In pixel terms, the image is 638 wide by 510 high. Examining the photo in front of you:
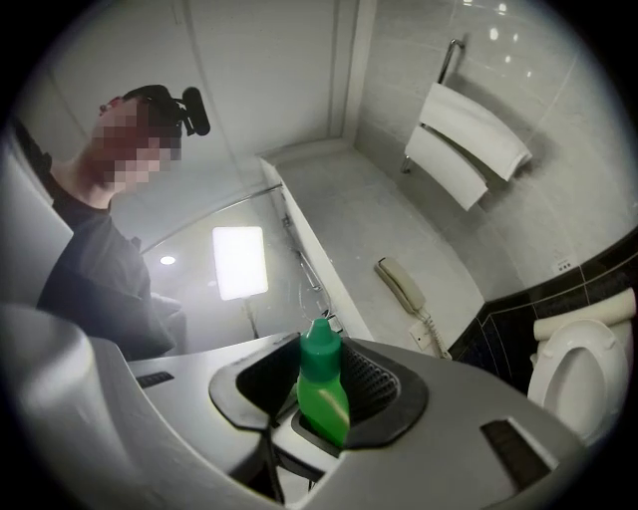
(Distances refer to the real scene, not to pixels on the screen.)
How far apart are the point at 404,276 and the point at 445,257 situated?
316 mm

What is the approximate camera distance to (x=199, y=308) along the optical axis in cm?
114.0

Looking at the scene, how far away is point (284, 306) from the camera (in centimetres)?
101.9

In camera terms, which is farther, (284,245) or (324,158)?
(284,245)

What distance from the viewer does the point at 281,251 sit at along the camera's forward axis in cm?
120.1

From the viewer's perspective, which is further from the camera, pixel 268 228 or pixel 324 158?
pixel 268 228

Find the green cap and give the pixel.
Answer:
[320, 349]

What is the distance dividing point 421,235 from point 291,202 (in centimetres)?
66.6

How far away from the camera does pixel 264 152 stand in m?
0.77

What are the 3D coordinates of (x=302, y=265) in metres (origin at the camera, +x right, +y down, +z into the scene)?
(-0.138, 0.056, 1.145)

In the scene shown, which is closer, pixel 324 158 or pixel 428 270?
pixel 428 270

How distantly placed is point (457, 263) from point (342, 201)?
624 mm

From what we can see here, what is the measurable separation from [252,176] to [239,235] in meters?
0.41

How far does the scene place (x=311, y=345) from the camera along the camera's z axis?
101 mm

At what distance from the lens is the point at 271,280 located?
3.627 feet

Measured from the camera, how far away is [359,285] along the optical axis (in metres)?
0.53

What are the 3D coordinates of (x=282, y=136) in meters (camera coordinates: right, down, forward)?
(-0.223, -0.713, 0.732)

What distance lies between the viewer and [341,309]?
727 millimetres
